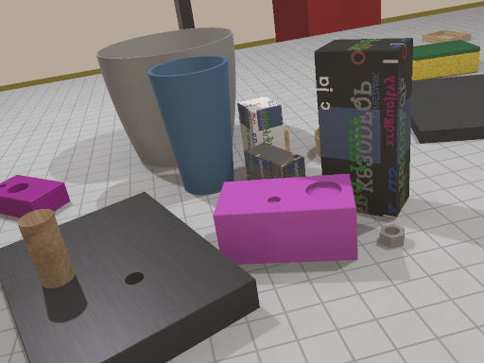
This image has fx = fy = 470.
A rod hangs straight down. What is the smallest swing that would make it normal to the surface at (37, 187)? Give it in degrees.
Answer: 0
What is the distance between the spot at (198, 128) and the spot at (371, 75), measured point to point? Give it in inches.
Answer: 5.9
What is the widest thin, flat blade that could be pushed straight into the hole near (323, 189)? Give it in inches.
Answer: 1.0
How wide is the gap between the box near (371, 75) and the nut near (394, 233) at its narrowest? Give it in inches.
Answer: 0.8
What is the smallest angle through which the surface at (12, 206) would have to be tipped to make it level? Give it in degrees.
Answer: 90
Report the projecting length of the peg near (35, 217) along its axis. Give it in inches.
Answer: 1.8
